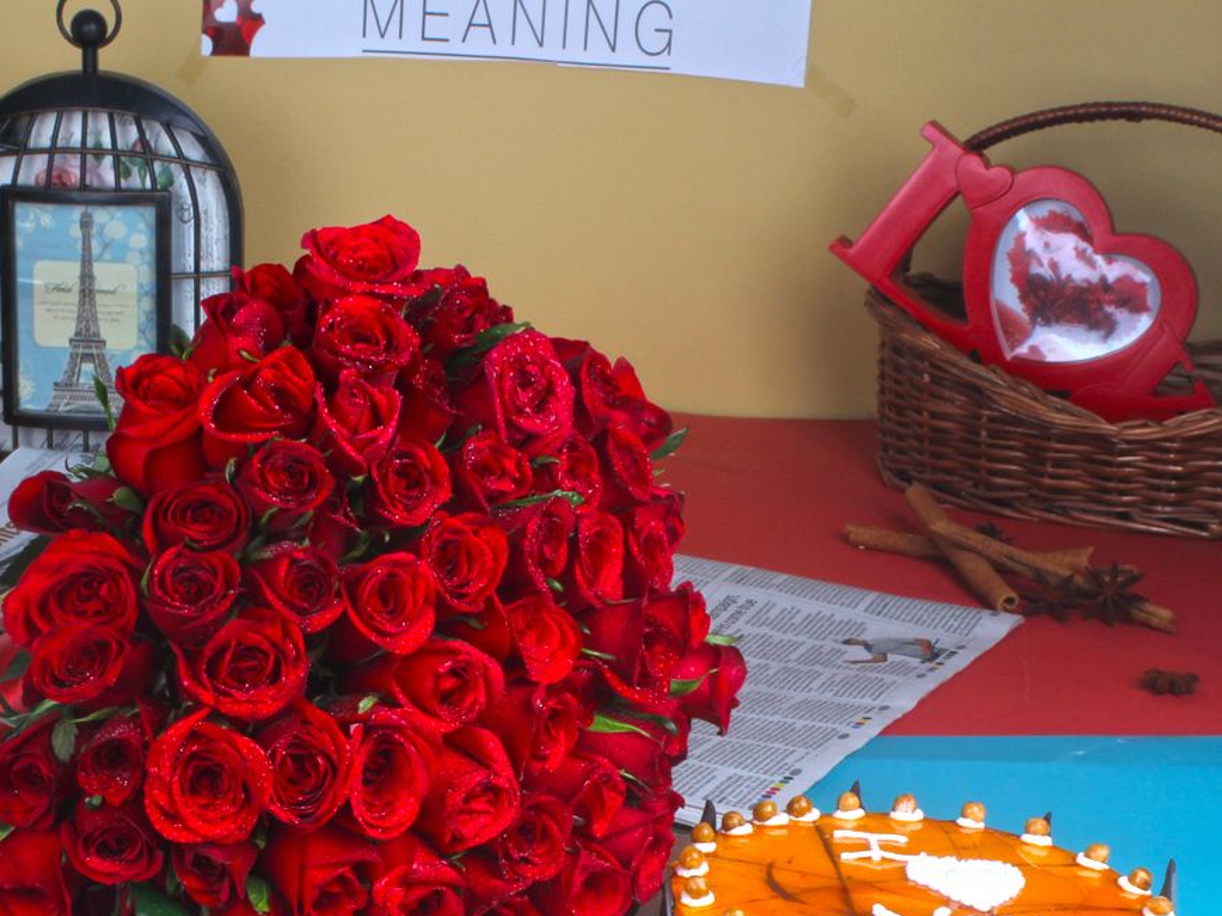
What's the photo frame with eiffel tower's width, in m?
0.10
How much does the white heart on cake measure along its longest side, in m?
0.04
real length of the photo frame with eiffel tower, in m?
0.14
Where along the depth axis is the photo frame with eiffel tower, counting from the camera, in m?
1.66
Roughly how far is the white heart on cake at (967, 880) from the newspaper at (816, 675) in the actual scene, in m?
0.41
